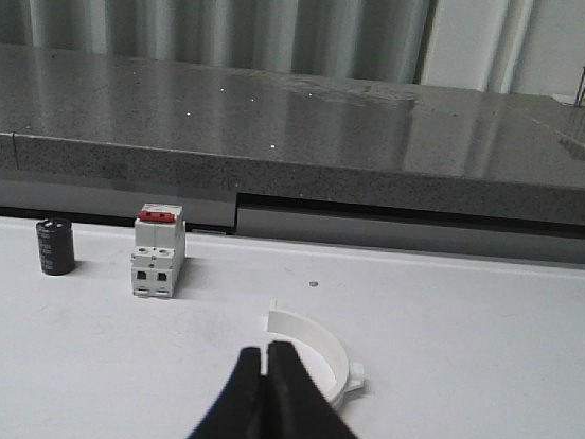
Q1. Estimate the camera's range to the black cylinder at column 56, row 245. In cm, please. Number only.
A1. 46.9

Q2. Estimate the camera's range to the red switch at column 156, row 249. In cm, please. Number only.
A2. 45.7

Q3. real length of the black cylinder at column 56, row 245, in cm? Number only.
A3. 5.4

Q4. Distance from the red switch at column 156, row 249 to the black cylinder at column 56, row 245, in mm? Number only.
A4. 92

